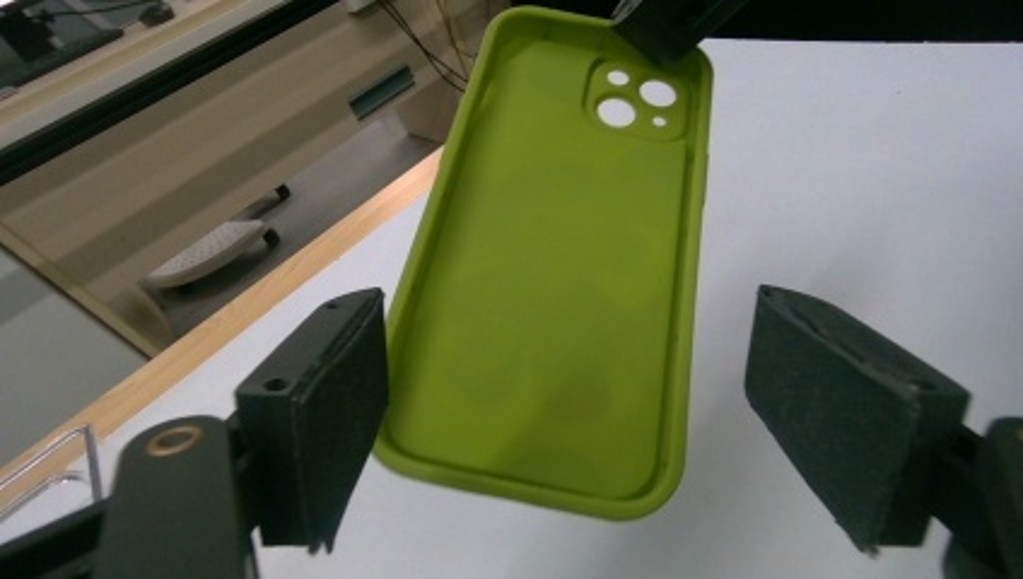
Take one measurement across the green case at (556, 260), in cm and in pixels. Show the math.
Real size ≈ 7.7 cm
Edges: (412, 247), (696, 274)
Size in the image = √((696 − 412)² + (274 − 247)²) = 285 px
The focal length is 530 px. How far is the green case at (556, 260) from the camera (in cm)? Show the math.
Distance from the camera = focal length × real size / size in the image = 530 × 7.7 / 285 = 14.3 cm
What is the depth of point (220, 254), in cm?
171.4
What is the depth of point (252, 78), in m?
1.270
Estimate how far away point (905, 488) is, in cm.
6.6
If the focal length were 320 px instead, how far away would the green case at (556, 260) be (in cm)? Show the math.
Distance from the camera = focal length × real size / size in the image = 320 × 7.7 / 285 = 8.6 cm
